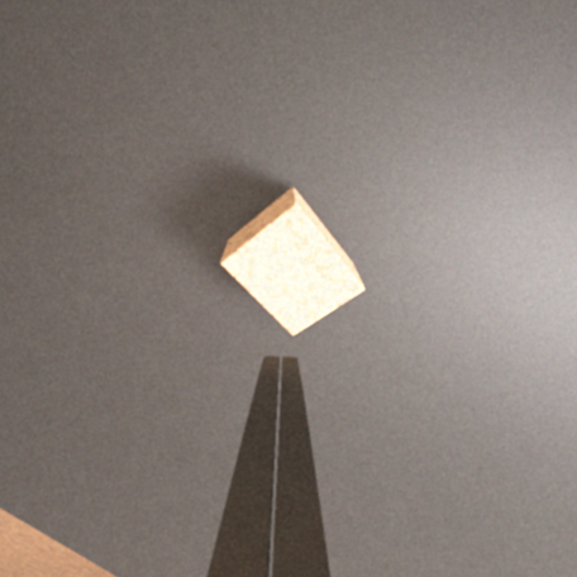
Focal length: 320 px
For the spot at pixel (100, 12) and the spot at pixel (439, 549), which is farther from the camera?
Answer: spot at pixel (439, 549)
If you measured from the camera, how much farther would the spot at pixel (87, 376) be than the box at pixel (291, 263) (cm)?
Answer: 8.5
What's the camera's distance to the spot at pixel (457, 252) (cm)?
Answer: 21.3
What's the z-distance of the spot at pixel (246, 170) from the camera (cm)?
Answer: 18.4
From the spot at pixel (100, 12), how far is the box at pixel (291, 263) (cm)?
Answer: 14.8
depth of the spot at pixel (82, 66)
[cm]
Answer: 15.7
Give me the range from the camera to the spot at pixel (260, 338). [cm]
Answer: 24.4
How far do you reckon the spot at pixel (457, 252) is from the spot at pixel (246, 170) (cm)?
Answer: 14.4
